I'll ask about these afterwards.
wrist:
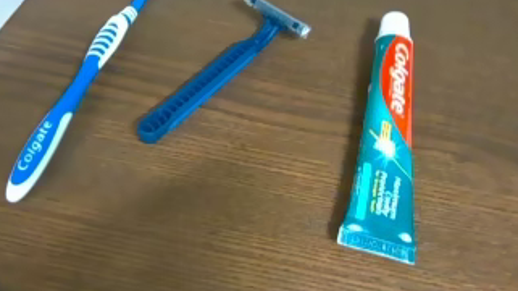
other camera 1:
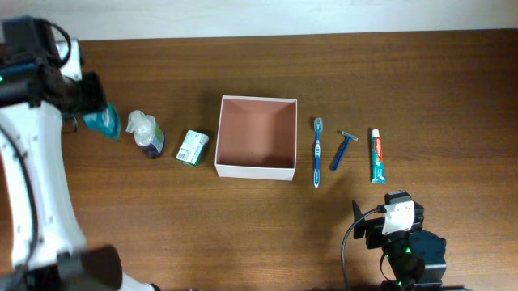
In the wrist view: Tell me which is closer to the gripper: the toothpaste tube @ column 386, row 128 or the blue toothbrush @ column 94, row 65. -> The toothpaste tube is the nearer one.
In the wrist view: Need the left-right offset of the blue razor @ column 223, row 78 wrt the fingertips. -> Should be 1.5 cm left.
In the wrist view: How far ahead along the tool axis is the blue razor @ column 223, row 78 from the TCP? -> The blue razor @ column 223, row 78: 19.0 cm.
